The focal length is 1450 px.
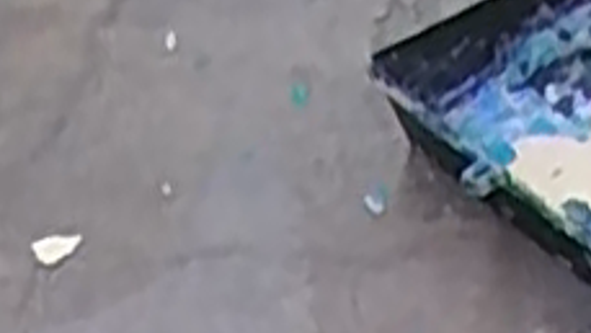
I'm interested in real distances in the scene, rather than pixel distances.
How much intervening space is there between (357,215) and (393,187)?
4.1 centimetres

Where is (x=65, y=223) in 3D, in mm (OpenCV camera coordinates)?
(-164, 41, 1060)

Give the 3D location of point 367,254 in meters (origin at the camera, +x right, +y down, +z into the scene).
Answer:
(0.049, 0.059, 0.976)

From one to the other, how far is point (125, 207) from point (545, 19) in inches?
13.98

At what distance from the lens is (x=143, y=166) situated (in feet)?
3.698

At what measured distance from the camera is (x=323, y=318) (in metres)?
0.915

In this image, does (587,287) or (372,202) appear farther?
(372,202)

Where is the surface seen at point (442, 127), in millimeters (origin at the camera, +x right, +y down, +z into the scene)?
(104, -27, 1021)

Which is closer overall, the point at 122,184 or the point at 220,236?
the point at 220,236

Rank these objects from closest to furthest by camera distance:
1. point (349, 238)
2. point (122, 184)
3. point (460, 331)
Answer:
point (460, 331)
point (349, 238)
point (122, 184)

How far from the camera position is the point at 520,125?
3.573ft

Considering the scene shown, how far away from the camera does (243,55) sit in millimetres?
1249

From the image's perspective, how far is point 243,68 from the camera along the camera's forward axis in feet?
4.048

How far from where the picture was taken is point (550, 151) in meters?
1.031

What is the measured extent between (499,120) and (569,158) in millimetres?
84

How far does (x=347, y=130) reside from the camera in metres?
1.104

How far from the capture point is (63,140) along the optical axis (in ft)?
3.785

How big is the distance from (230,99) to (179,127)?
4.9 centimetres

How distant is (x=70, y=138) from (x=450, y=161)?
31.3cm

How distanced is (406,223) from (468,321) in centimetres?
12.6

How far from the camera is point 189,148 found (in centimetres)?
117.3

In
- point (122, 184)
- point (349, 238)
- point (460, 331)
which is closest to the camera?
point (460, 331)

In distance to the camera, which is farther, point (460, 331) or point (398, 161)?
point (398, 161)
